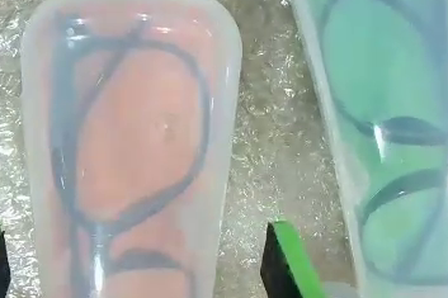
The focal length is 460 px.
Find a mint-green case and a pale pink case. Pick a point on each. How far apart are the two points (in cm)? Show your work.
Mint-green case: pixel (401, 108), depth: about 13.2 cm
Pale pink case: pixel (130, 184), depth: about 15.5 cm
Difference across the image: about 9.0 cm
Depth difference = 15.5 - 13.2 = 2.3 cm
Straight-line distance = sqrt(difference across the image^2 + depth difference^2) = sqrt(9.0^2 + 2.3^2) = 9.3 cm
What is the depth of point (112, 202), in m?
0.157
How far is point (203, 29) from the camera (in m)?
0.139
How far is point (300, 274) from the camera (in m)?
0.109
